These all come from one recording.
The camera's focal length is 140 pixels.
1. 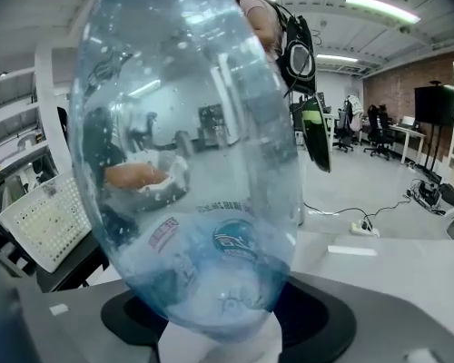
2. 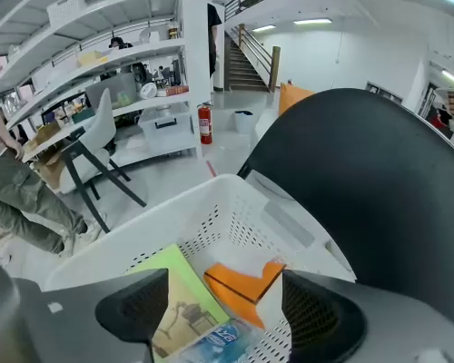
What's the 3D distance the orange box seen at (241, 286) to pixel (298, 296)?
14.2 cm
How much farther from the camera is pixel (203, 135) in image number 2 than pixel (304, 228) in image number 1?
75.4 cm
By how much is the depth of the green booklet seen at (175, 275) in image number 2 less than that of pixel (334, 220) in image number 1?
60.1 cm
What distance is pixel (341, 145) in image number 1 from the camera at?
265.9 cm
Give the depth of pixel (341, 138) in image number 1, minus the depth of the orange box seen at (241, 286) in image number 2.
248.9 cm
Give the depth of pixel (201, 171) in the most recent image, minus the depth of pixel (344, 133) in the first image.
-119.2 cm
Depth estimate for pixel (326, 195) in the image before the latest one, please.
108.9 cm
